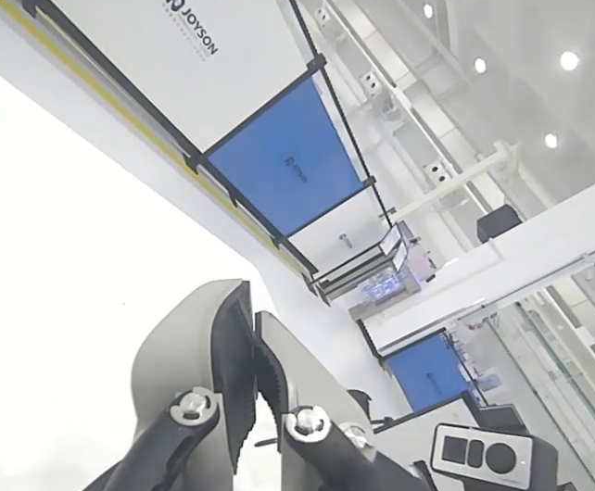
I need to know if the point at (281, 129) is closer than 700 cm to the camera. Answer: yep
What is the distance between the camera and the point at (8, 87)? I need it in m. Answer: 0.389
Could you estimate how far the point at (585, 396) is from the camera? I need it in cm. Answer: 448.0
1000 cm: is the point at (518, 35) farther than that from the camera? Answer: nope
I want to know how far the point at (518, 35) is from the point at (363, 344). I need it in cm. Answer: 308.9
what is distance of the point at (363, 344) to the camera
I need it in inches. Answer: 158.8
